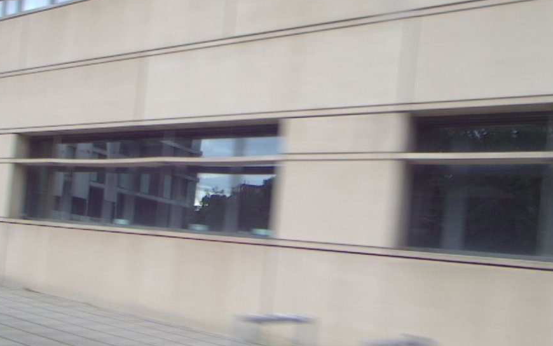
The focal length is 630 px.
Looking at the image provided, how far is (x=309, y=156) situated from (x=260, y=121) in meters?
1.17

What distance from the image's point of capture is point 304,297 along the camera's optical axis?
8684 millimetres

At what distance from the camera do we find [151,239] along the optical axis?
1037cm

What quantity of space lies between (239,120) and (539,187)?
4.29 metres

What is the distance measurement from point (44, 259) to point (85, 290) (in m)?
1.38

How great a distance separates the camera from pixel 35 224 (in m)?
12.1

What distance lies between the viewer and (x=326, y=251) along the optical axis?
8.74 metres

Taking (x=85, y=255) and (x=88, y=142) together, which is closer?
(x=85, y=255)

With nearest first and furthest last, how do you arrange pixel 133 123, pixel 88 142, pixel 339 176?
1. pixel 339 176
2. pixel 133 123
3. pixel 88 142

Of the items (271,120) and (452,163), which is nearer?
(452,163)

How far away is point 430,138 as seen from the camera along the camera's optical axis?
9.31m

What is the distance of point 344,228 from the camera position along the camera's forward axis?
336 inches

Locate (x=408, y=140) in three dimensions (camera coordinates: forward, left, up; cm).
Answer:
(851, -172, 38)

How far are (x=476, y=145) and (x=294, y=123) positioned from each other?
8.15ft

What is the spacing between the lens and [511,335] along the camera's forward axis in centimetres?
721

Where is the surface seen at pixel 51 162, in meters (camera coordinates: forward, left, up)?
(12.13, 4.42, 0.21)

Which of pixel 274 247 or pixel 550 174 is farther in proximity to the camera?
pixel 274 247

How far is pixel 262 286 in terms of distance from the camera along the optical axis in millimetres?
9086

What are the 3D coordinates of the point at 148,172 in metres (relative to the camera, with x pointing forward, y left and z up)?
(11.78, 2.42, 0.01)

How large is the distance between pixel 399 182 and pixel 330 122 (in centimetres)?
131

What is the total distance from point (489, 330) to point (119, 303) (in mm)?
6114

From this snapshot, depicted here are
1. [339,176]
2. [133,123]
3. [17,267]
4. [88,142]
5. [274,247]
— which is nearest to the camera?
[339,176]

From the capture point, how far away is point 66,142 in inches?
498
